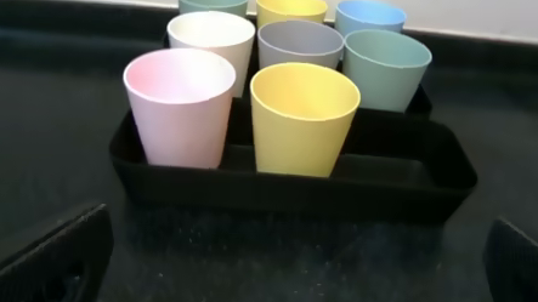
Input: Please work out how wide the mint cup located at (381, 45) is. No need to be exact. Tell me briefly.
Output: The mint cup located at (381, 45) measures 7cm across.
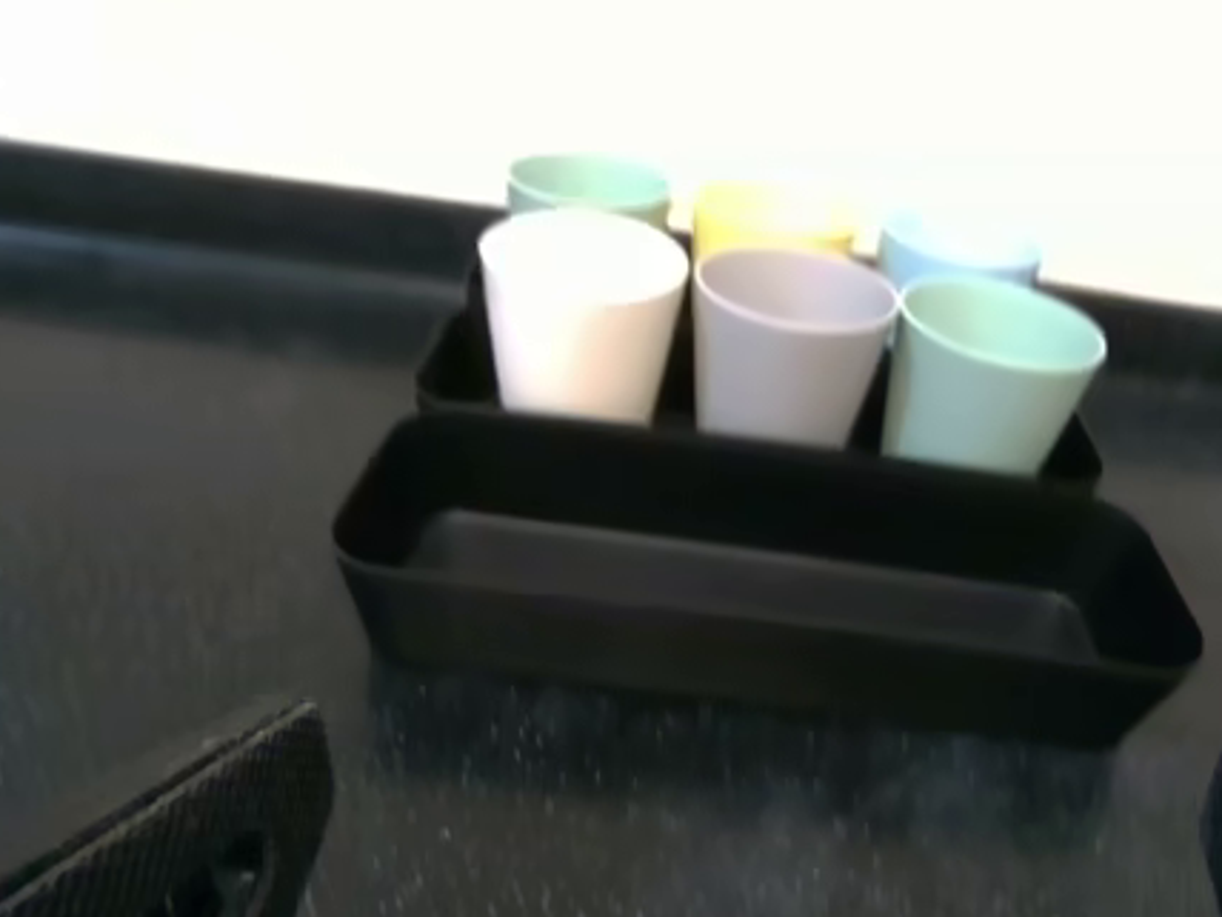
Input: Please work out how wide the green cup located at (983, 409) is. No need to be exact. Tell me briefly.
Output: The green cup located at (983, 409) measures 7cm across.
